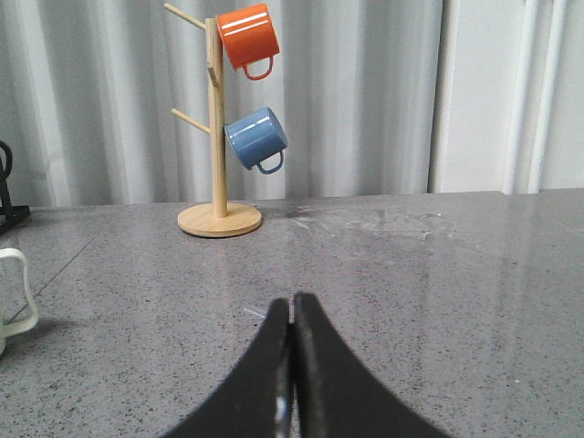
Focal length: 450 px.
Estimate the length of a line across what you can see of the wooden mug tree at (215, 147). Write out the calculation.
Real span ≈ 27.3 cm
Opposite edges: (207, 18), (221, 236)
Span in the image = sqrt((221 - 207)^2 + (236 - 18)^2) = 218 px
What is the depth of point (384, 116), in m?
0.778
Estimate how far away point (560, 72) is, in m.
0.747
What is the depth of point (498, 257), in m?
0.544
